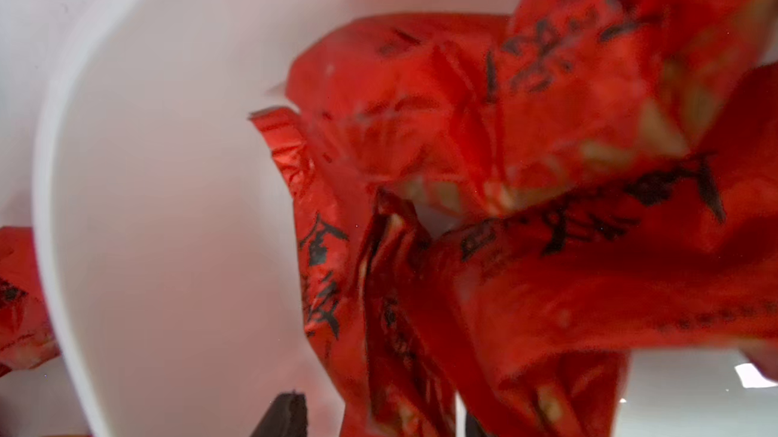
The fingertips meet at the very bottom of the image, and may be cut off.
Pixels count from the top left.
Compute the depth of the red sachet near column 426, row 111 in camera coordinates. I need it in mm. Answer in JSON. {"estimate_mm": 69}
What's the left-right and up-down distance between where the gripper is pointing and the red sachet near column 426, row 111 (mm)? Answer in JSON. Count right and down as positive. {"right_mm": 4, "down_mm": -68}
